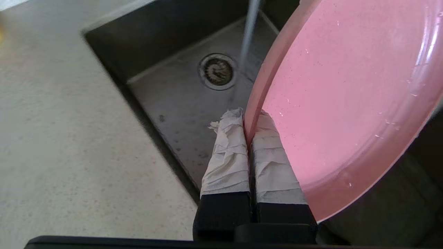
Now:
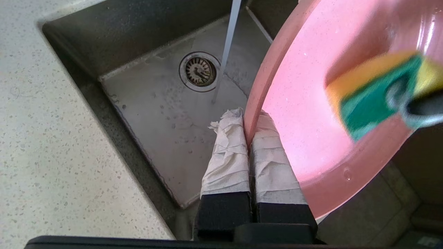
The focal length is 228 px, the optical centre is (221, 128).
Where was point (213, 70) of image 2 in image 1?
[230, 70]
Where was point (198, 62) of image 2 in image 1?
[215, 63]
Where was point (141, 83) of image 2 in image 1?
[164, 84]
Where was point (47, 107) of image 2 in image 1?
[92, 104]
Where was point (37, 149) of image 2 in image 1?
[85, 140]
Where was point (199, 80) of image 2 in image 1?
[217, 79]
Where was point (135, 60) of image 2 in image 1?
[158, 64]
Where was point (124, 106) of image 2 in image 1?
[149, 106]
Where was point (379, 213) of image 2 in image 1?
[401, 211]
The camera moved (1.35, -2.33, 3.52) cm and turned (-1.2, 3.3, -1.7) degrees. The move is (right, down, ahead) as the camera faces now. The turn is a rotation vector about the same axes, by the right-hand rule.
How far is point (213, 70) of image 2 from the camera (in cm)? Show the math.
In image 1: (230, 70)
Lens distortion: small
Corrected for the turn = (230, 70) rotated by (1.2, -3.3, 1.7) degrees = (219, 65)
Parallax in x = 219 − 213 = 6 px, too small to triangulate
Depth ≈ 60.1 cm
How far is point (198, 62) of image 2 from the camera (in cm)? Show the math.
In image 1: (215, 63)
Lens distortion: small
Corrected for the turn = (215, 63) rotated by (1.2, -3.3, 1.7) degrees = (204, 57)
Parallax in x = 204 − 198 = 6 px, too small to triangulate
Depth ≈ 59.6 cm
